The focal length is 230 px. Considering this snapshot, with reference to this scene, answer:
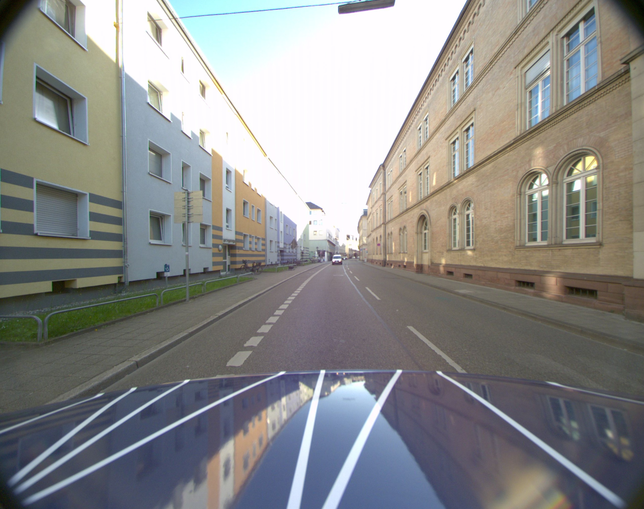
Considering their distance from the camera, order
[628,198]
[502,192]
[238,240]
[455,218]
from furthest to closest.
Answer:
[238,240], [455,218], [502,192], [628,198]

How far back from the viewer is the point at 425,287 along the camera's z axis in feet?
40.3

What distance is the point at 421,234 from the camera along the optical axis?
62.8 ft

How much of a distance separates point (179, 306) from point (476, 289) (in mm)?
11998

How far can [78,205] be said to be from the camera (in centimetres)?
658

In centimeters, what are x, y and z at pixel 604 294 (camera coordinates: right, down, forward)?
(727, 96, 585)

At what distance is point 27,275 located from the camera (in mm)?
5306

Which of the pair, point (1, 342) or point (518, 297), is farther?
point (518, 297)

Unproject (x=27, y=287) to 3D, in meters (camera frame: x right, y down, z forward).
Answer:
(-6.94, 0.71, 5.30)

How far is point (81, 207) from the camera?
6.57 m

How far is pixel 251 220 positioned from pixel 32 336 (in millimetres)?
16603

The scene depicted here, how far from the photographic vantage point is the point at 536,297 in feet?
25.5

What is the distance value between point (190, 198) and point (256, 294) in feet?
14.7

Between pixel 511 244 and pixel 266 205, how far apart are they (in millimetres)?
21054

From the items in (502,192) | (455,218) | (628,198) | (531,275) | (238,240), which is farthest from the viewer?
(238,240)

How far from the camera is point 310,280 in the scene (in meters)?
14.7

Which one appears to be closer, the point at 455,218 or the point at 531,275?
the point at 531,275

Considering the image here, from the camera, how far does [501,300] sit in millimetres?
8127

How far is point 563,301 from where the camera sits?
6850 millimetres

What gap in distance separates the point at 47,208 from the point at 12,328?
3.33 metres

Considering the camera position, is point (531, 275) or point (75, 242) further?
point (531, 275)

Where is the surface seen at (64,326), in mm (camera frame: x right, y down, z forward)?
(-4984, 1346, 4354)

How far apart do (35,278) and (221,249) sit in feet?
29.6
